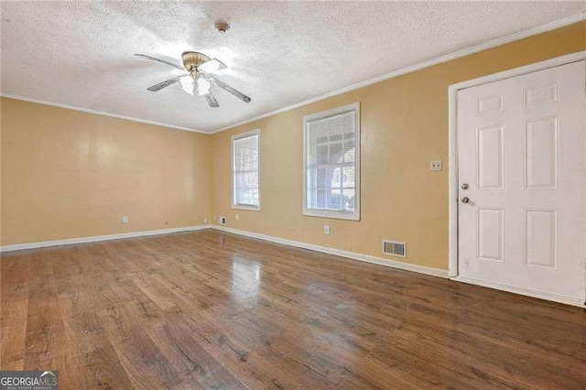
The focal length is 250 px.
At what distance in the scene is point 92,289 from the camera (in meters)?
2.50

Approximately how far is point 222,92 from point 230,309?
3.13 meters

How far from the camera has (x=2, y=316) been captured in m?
1.96

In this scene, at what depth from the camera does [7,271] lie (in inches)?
120

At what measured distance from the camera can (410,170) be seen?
3068mm

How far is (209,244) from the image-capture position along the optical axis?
4.55 meters

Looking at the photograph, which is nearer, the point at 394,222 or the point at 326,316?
the point at 326,316

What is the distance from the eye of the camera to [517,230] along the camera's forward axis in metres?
2.40

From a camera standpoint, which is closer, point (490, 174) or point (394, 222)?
point (490, 174)

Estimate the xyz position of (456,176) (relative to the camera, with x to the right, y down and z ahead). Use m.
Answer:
(1.79, -0.21, 2.73)

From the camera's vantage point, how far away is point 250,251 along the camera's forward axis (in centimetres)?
408

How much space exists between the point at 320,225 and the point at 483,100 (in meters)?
2.58

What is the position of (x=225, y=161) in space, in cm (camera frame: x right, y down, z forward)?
(-166, -82, 617)

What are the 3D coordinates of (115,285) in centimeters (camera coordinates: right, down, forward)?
(-186, 95, 263)

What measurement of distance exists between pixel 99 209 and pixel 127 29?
387cm

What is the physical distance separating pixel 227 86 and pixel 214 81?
17cm

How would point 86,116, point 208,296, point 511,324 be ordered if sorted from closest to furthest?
point 511,324 → point 208,296 → point 86,116

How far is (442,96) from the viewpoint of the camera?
9.21 ft

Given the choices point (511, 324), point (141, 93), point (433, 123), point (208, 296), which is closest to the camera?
point (511, 324)

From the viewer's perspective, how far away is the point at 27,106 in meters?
4.12

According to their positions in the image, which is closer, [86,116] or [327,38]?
[327,38]

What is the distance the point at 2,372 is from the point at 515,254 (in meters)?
3.88

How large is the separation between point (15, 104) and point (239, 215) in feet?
13.6
